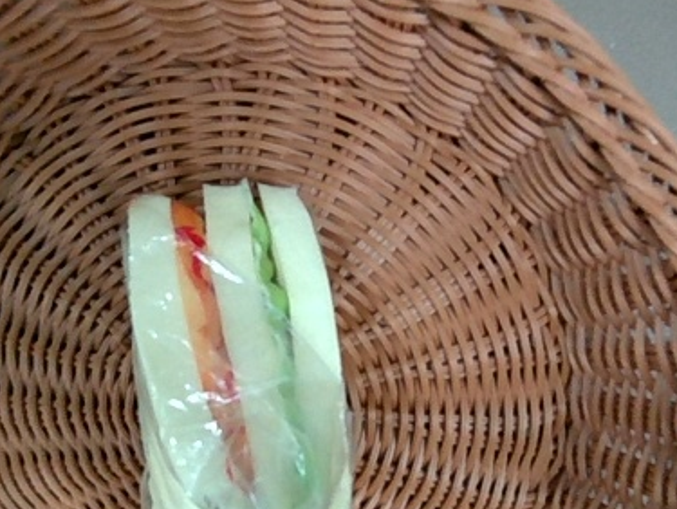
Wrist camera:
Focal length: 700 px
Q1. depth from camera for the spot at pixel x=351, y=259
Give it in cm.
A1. 22.2 centimetres

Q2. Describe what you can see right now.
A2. A plastic-wrapped sandwich with colourful fillings is lying in a brown woven wicker basket, with a bit of grey surface visible past the rim.

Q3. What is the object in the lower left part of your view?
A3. It is a sandwich in clear plastic wrapping, with white bread and red-orange and green fillings.

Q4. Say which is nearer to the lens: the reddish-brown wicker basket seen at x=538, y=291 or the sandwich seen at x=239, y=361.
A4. The sandwich

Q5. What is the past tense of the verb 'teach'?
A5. The past tense of 'teach' is 'taught'.

